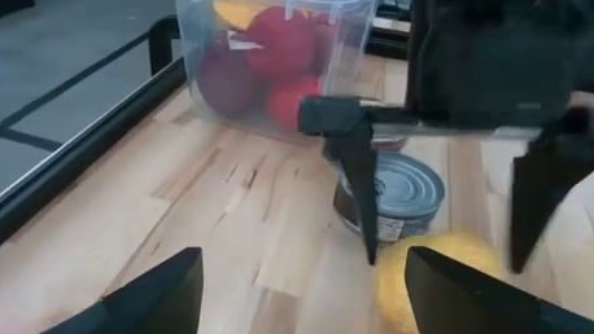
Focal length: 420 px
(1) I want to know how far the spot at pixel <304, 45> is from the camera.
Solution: 37.0cm
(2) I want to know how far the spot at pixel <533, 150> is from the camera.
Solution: 25.2cm
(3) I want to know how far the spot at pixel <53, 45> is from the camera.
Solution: 263.7cm
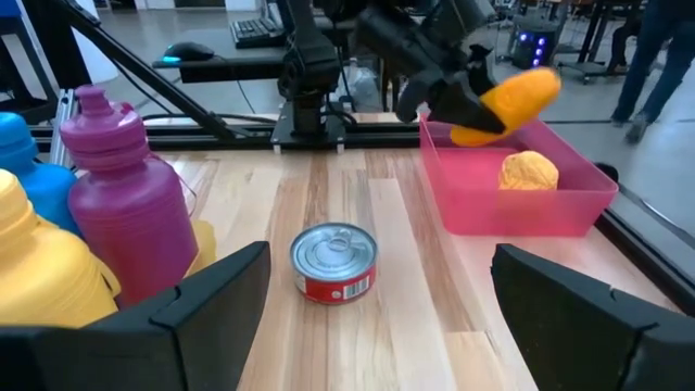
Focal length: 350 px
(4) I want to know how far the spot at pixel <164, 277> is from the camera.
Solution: 27.6cm
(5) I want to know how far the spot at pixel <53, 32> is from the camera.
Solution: 49.7cm
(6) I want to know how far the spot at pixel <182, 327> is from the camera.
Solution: 6.0cm
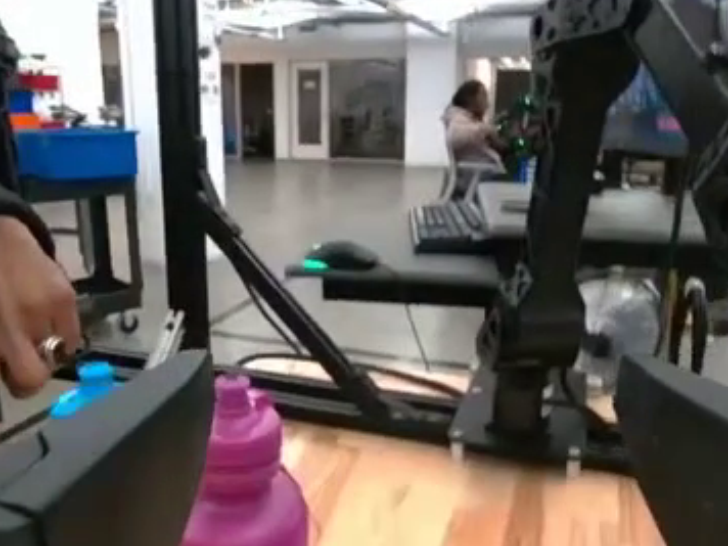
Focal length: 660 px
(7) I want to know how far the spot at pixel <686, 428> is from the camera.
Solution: 8.8cm
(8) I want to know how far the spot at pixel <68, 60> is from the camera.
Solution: 451.4cm
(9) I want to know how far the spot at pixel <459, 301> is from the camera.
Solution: 106.7cm
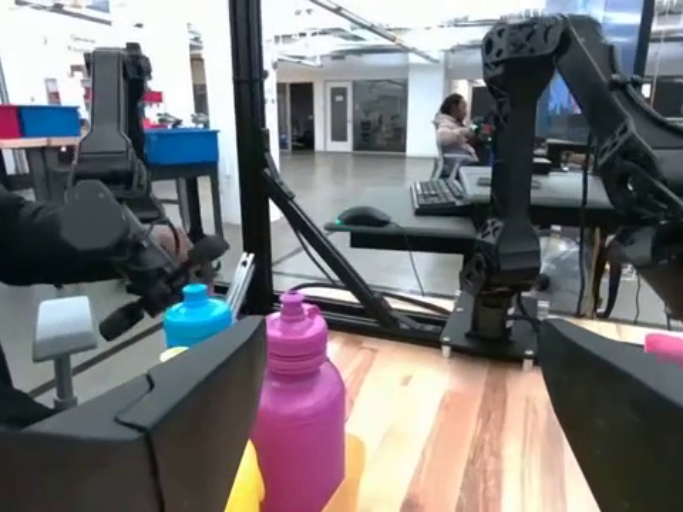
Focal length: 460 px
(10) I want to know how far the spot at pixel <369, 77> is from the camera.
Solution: 498.2cm
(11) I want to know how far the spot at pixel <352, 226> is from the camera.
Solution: 107.1cm
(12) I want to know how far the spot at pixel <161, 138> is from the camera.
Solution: 296.8cm
